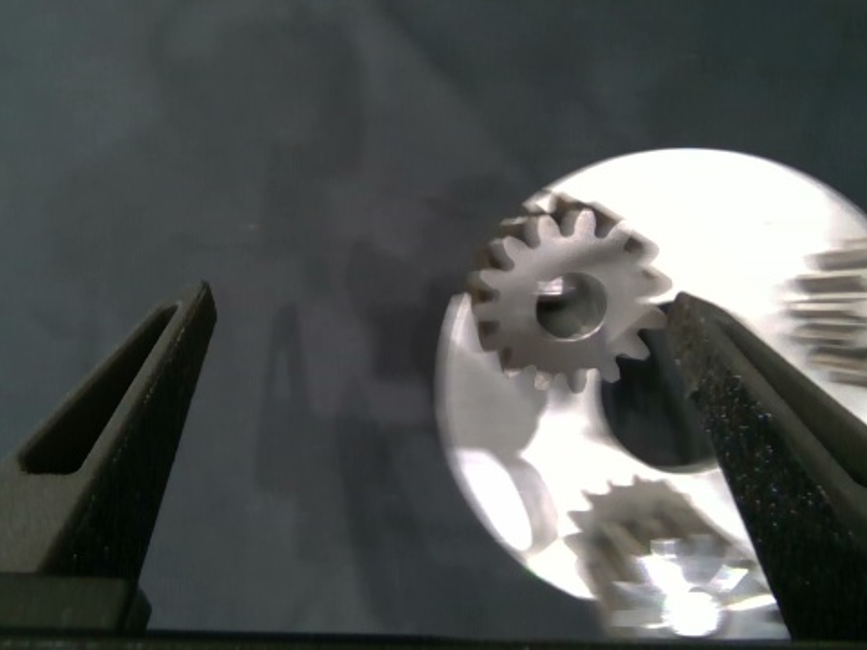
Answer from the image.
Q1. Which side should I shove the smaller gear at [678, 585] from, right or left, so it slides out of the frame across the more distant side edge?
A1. right

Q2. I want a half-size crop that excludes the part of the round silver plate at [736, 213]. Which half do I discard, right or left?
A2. right

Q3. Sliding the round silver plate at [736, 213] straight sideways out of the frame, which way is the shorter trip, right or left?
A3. right

